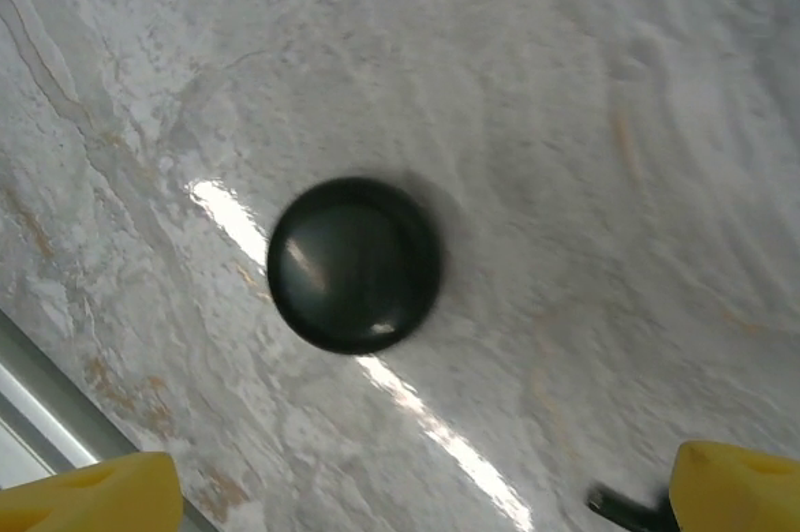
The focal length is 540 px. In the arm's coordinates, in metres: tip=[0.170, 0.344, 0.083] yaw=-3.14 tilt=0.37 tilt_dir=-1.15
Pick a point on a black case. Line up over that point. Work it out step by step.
Black case: pixel (352, 266)
Spot straight below the gripper: (458, 364)
Error right in the picture ≈ -0.027 m
Error up in the picture ≈ 0.031 m
Picture right, in the arm's axes = (cos(yaw), sin(yaw)) = (cos(-3.14), sin(-3.14)) = (-1.000, -0.002)
Picture up, in the arm's axes = (-sin(yaw), cos(yaw)) = (0.002, -1.000)
Move = error right · picture right + error up · picture up = -0.027 · (-1.000, -0.002) + 0.031 · (0.002, -1.000) = (0.027, -0.031) m
Goal = tip + move = (0.170, 0.344) + (0.027, -0.031) = (0.197, 0.313) m
Distance to move = √(0.027² + (-0.031)²) = 0.041 m
Lined up before moving (within 0.02 m)? 0.041 ≥ 0.02, so no
